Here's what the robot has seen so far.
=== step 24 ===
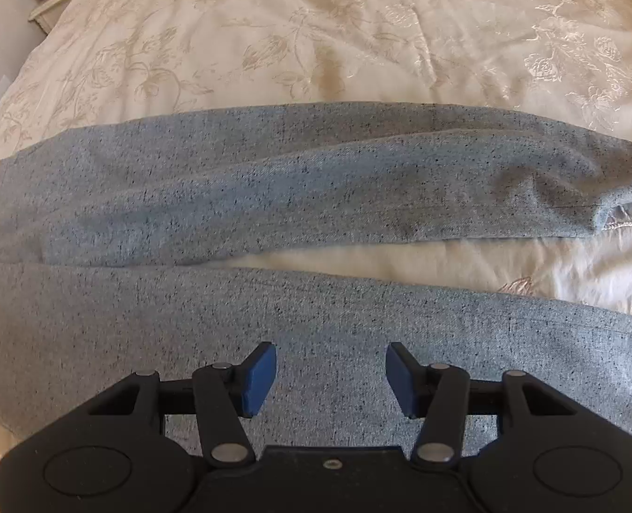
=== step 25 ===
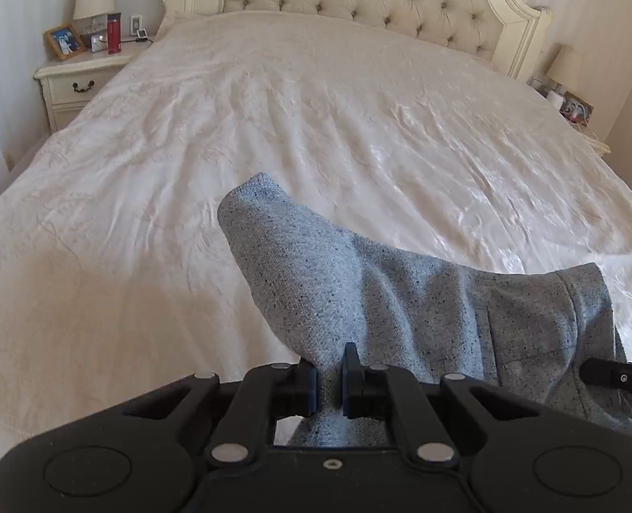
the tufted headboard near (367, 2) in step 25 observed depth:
1280 millimetres
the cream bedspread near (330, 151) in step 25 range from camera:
621 millimetres
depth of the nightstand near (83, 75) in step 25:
1133 millimetres
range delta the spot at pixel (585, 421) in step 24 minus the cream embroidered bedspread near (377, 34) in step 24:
-291 millimetres
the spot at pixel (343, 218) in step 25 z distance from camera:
493 millimetres
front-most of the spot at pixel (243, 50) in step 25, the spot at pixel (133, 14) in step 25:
the spot at pixel (243, 50) in step 25
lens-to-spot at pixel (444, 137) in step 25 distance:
763 millimetres
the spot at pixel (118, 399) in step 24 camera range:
79 millimetres
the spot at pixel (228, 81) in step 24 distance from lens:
343 millimetres
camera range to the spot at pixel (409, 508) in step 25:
44 millimetres
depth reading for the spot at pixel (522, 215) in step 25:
592 millimetres
